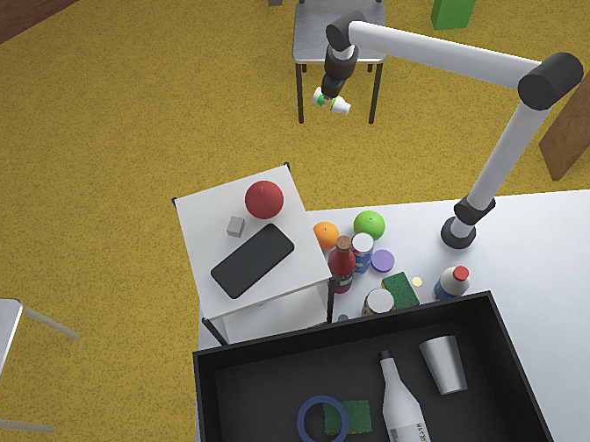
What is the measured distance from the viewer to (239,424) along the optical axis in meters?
0.980

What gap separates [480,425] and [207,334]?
0.622 meters

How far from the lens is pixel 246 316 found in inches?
42.35

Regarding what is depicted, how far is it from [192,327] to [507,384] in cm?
142.9

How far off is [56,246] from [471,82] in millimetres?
2381

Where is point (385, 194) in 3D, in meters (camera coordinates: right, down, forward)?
(0.451, -0.133, 2.296)

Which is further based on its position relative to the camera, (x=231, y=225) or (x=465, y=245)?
(x=465, y=245)

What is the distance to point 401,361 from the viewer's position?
3.363ft

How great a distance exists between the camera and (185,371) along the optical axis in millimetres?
1942

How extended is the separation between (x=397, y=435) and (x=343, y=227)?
19.69 inches

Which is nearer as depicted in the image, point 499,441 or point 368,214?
point 499,441

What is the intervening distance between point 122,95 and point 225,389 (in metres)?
2.193

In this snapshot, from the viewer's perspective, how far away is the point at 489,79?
0.744m

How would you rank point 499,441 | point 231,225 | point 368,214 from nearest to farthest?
point 231,225 < point 499,441 < point 368,214

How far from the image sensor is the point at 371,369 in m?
1.020

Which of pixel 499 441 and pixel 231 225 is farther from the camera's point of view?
pixel 499 441

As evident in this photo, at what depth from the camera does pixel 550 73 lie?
2.172 feet

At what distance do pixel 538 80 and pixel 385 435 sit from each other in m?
0.729

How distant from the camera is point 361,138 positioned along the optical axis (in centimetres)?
246.2

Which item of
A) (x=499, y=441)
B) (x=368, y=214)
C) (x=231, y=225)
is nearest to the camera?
(x=231, y=225)

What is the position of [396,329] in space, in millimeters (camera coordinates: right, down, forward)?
(225, 242, 1027)

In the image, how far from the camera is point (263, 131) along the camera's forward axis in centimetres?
251.3

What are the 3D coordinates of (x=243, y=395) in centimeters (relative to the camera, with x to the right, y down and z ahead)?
(-11.3, 38.3, 100.7)
